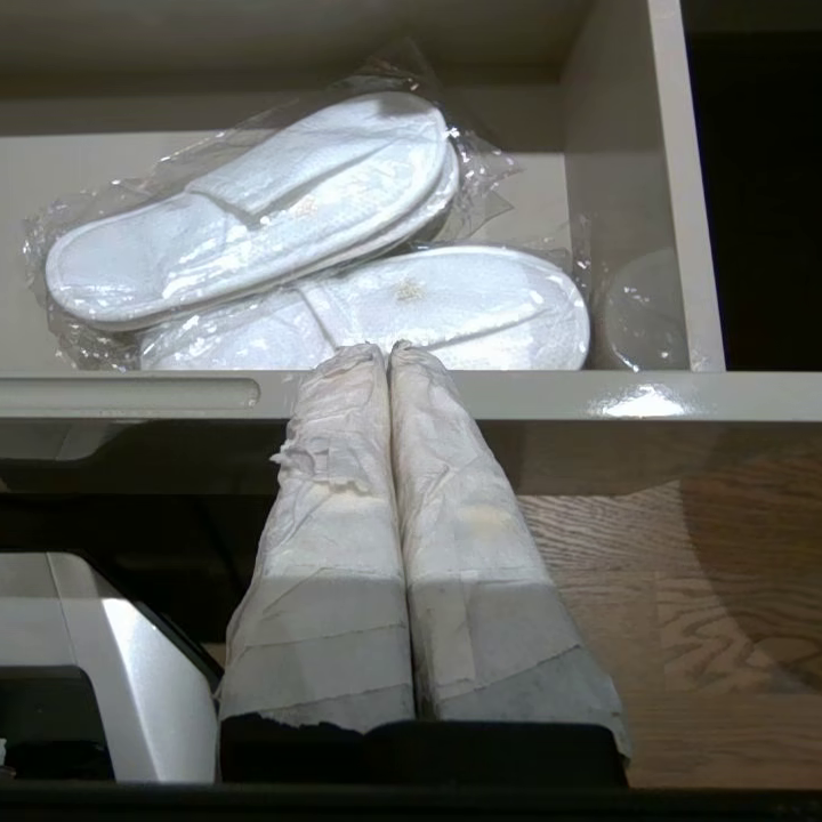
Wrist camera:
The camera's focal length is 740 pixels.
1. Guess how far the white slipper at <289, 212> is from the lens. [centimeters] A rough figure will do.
46cm
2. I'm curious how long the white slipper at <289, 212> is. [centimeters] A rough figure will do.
26cm
